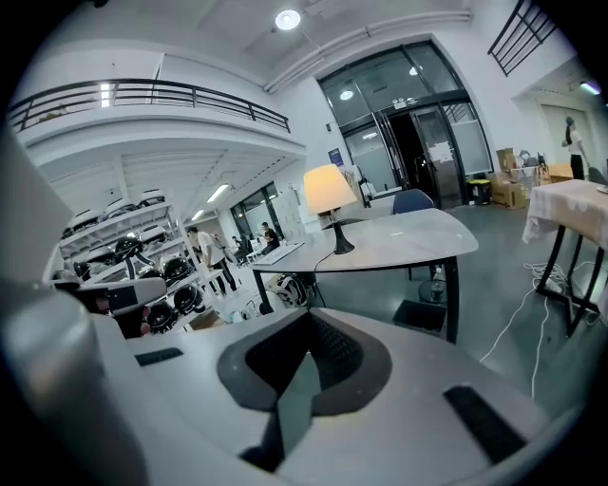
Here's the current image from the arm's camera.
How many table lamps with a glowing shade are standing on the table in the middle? There is one table lamp on the table.
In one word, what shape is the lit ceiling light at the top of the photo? Round
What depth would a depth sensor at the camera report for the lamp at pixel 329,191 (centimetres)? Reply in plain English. The lamp at pixel 329,191 sits about 50 cm away.
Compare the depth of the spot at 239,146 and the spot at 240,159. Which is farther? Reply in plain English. The spot at 240,159 sits farther back.
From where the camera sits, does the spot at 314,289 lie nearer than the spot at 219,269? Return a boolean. true
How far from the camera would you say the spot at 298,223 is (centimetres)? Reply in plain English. Roughly 388 cm from the viewpoint.
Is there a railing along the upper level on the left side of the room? Yes, a dark railing runs along the upper level on the left.
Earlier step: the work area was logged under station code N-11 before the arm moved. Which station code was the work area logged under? Station code N-11
